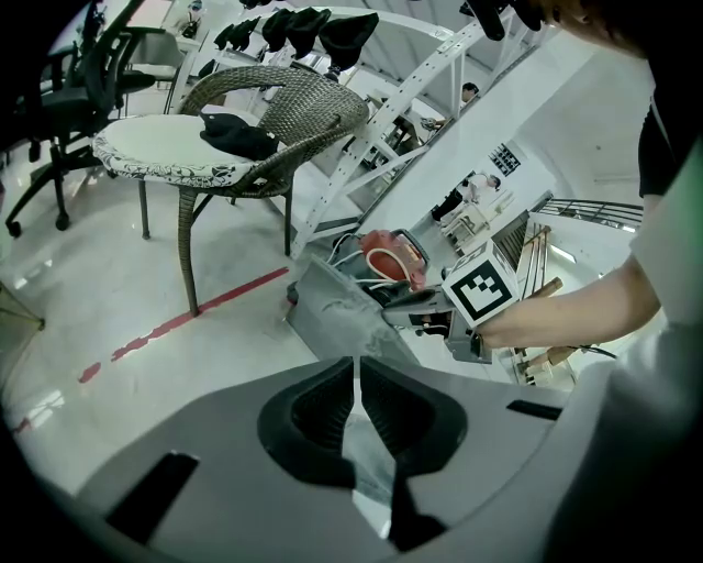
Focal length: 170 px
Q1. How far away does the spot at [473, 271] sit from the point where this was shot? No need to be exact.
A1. 6 inches

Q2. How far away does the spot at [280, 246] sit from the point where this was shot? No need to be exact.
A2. 29 inches

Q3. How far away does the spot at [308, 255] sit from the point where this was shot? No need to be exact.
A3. 32 inches

